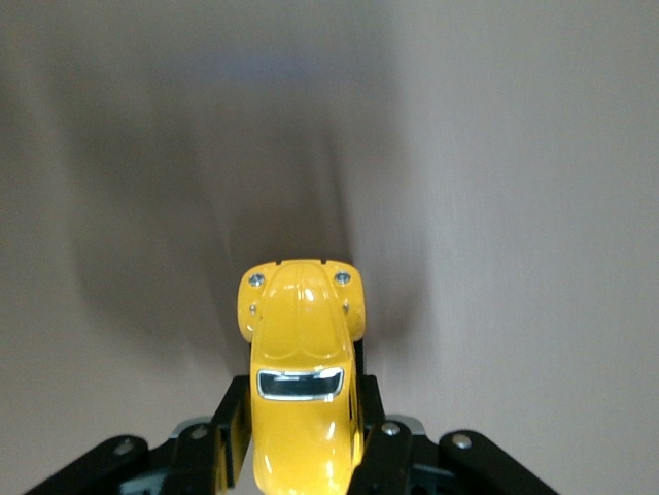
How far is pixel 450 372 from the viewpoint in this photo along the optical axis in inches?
6.45

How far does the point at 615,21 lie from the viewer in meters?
0.137

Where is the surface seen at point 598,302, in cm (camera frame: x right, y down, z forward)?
(10.6, 2.1, 15.7)

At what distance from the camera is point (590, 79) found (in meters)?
0.141

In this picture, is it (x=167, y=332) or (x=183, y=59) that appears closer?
(x=183, y=59)

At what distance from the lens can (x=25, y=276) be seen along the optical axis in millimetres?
160

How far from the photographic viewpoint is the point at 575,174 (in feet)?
0.483

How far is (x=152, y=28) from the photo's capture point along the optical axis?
140 mm

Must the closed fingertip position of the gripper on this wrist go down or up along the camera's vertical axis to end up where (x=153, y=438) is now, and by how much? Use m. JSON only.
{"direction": "down", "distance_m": 0.023}

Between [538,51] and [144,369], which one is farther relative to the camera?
[144,369]

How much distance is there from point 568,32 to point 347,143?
8.6 centimetres

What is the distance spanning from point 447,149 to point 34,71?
0.154 metres

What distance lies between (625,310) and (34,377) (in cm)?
24.6

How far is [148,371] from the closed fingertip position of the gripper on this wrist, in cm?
6.7

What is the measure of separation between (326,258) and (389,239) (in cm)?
2.5

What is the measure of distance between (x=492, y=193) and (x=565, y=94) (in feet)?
0.140

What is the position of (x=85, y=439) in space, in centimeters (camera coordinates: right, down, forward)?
(-10.8, 8.4, 17.4)

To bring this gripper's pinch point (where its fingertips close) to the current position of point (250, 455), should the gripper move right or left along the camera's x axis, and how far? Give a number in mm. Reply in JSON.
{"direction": "left", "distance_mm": 24}

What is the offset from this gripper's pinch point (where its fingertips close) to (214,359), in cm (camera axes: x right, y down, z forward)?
(-3.8, -1.4, 0.1)

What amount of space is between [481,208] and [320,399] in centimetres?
9.0

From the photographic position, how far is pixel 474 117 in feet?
0.472

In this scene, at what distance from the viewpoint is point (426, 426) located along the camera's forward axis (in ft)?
0.553

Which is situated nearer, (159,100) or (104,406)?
(159,100)

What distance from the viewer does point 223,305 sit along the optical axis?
0.525ft

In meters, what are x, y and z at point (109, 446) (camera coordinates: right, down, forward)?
(-0.060, 0.053, 0.106)
